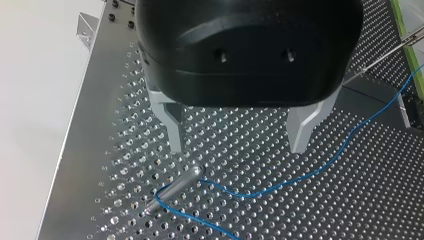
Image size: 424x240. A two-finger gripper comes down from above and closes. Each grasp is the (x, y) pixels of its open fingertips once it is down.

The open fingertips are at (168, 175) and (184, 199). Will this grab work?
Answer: Yes

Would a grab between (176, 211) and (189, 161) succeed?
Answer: Yes

